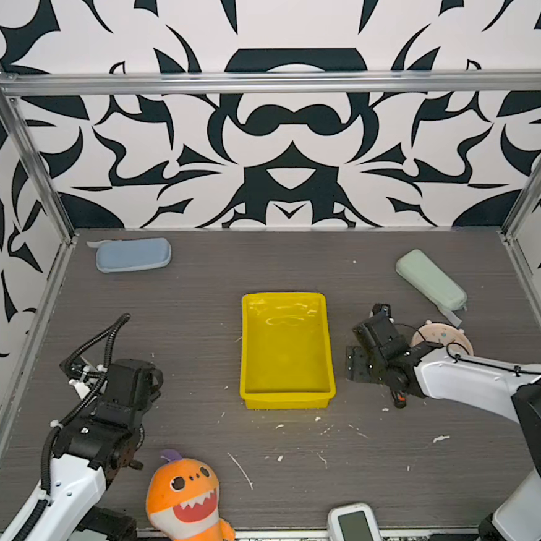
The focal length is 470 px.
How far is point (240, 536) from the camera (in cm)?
78.4
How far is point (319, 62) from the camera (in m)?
0.942
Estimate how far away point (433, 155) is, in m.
1.123
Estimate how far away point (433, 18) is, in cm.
87.9
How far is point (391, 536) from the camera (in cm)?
78.6
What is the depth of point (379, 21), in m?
0.878
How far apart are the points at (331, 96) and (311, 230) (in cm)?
38.2
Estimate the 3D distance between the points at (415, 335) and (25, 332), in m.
0.886
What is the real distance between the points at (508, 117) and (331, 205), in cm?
44.4
